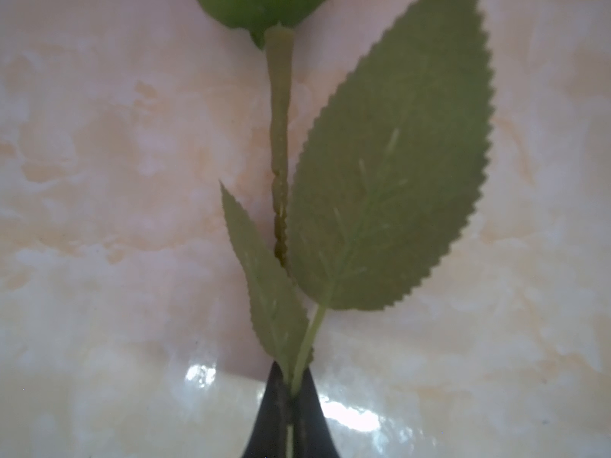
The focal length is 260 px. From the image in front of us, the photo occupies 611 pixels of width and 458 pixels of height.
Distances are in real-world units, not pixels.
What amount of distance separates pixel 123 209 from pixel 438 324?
0.388 ft

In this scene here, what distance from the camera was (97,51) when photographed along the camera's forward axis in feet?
0.254

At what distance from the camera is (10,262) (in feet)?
0.273

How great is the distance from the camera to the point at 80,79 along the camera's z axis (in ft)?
0.256

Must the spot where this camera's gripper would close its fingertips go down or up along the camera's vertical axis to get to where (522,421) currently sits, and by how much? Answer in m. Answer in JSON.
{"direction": "down", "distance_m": 0.020}

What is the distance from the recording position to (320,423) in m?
0.066

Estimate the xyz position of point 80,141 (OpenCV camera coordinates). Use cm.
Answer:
(-7.5, -2.7, 8.0)

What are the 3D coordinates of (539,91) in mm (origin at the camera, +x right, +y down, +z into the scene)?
(76, -42, 89)

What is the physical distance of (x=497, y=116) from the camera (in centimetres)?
8.9

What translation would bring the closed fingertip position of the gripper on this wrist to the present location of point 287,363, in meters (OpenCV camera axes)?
(0.001, -0.014, -0.022)

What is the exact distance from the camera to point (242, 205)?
0.086 metres

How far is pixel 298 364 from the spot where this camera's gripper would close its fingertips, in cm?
2.6

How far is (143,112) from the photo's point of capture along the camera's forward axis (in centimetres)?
8.0

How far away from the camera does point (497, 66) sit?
0.286 ft

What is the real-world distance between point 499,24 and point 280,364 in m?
0.120

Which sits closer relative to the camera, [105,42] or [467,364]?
[105,42]

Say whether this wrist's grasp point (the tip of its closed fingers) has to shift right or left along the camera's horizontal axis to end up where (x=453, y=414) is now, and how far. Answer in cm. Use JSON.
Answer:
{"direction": "right", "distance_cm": 6.3}

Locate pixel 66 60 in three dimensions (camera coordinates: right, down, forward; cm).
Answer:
(-7.7, -5.0, 7.7)

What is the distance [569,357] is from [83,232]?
7.16 inches

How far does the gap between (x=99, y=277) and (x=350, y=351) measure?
94 mm

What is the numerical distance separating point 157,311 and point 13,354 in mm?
56

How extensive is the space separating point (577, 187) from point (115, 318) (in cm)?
16.8

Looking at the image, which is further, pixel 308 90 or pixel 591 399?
pixel 591 399

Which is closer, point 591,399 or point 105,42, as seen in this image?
point 105,42

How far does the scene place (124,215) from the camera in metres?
0.084
